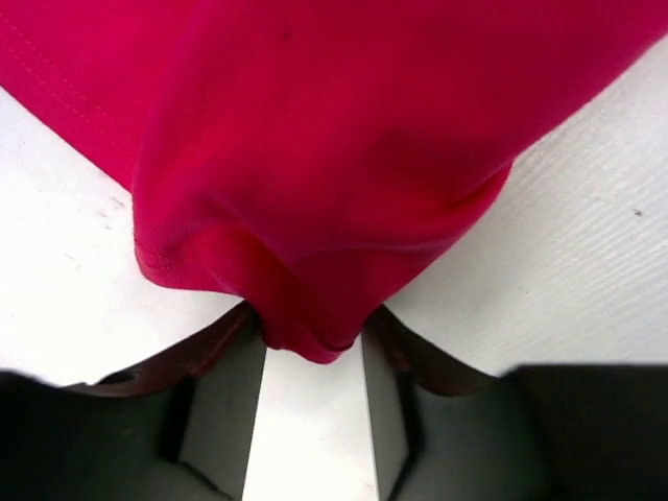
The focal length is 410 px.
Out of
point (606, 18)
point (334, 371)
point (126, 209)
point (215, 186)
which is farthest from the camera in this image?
point (334, 371)

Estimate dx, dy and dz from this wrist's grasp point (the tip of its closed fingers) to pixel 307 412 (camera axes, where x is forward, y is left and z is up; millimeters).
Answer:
(40, 5, -56)

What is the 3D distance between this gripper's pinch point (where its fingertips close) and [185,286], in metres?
0.050

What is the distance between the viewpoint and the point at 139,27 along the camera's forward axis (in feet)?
0.366

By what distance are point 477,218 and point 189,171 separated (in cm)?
8.9

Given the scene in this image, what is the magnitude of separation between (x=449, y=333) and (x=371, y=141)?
78mm

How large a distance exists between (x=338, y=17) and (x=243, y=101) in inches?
1.35

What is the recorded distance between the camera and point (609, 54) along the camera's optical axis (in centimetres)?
9.6

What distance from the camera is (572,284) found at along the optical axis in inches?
5.17

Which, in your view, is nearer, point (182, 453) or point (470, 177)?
point (182, 453)

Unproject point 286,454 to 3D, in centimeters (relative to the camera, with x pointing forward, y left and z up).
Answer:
(21.1, 2.3, -10.3)

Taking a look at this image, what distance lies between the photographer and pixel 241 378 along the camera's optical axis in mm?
105

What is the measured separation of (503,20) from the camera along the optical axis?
96 mm

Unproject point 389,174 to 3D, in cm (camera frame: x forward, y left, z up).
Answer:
(11.8, -1.7, 2.4)

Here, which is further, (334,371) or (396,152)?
(334,371)

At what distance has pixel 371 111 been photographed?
11.1 centimetres

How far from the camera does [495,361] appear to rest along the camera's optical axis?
154 millimetres

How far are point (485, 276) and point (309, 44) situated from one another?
0.089m

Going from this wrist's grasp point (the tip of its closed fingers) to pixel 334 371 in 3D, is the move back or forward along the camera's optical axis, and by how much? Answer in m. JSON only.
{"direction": "forward", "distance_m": 0.022}

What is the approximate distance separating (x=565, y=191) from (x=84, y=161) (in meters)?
0.155

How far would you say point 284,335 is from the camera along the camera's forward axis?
0.477 ft

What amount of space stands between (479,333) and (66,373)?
0.663 ft

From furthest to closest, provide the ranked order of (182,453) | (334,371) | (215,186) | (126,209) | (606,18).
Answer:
(334,371)
(126,209)
(215,186)
(606,18)
(182,453)

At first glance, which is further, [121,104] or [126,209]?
[126,209]

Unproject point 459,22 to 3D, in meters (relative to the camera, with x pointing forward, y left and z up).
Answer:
(0.099, -0.032, 0.057)

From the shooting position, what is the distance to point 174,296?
0.165 metres

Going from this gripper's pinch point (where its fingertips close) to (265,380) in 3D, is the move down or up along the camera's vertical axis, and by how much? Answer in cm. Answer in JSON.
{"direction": "down", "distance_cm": 3.8}
